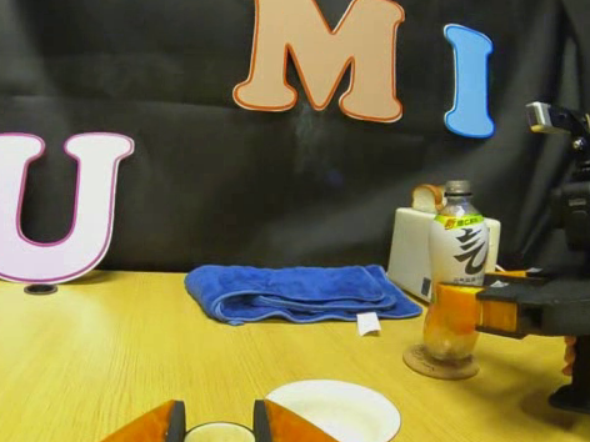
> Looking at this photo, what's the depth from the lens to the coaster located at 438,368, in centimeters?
37.1
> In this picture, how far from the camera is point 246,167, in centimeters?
70.6
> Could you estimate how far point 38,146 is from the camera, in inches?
22.3
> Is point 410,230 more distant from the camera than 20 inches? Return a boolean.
true
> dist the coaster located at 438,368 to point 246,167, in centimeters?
49.6
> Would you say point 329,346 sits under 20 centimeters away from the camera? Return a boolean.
false
